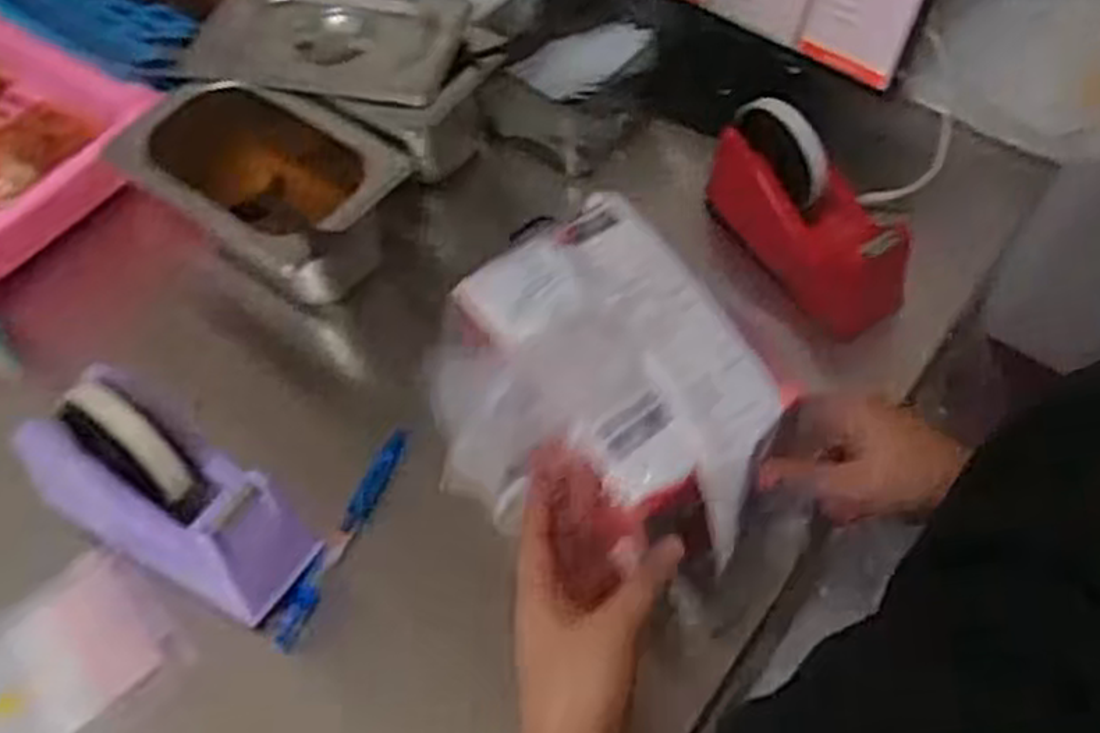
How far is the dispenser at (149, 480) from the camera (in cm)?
57.2
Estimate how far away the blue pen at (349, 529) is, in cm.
62.0
